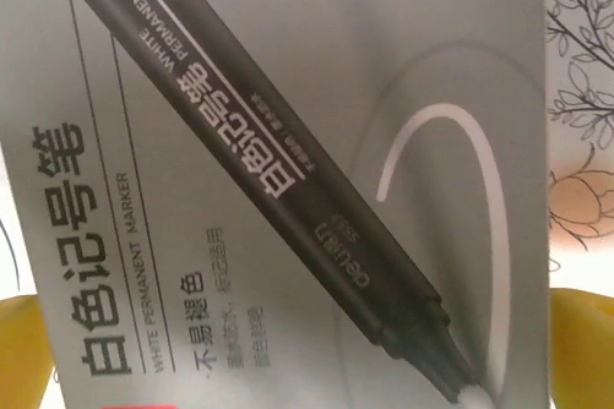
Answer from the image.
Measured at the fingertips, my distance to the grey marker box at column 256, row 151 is 3.9 centimeters.
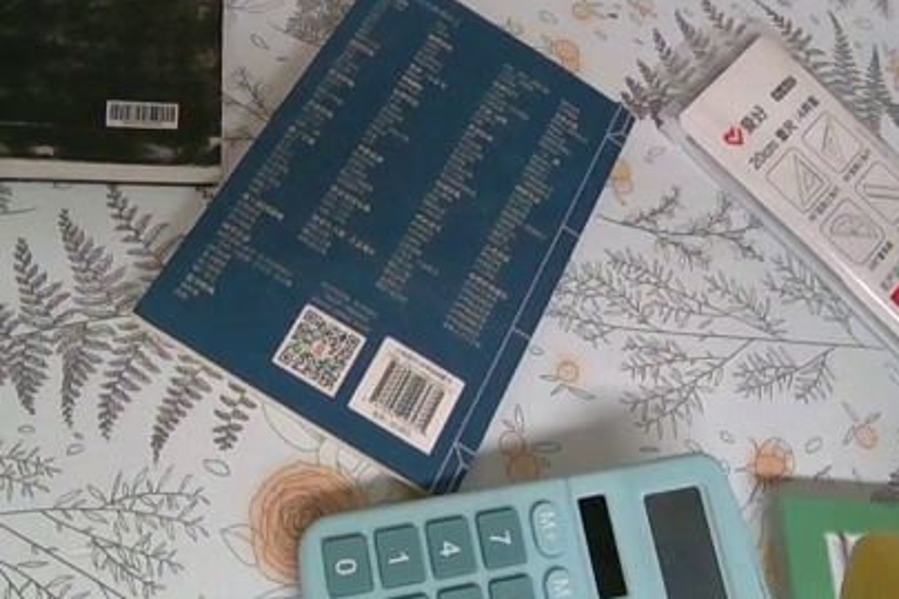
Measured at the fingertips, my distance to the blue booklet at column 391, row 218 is 23.7 centimeters.
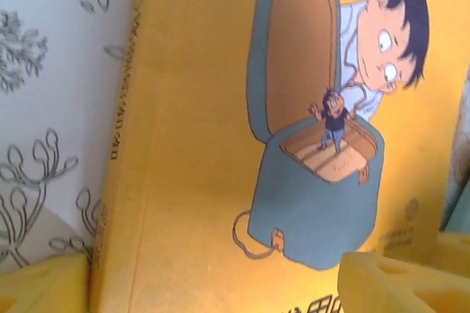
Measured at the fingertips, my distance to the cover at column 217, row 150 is 3.2 centimeters.
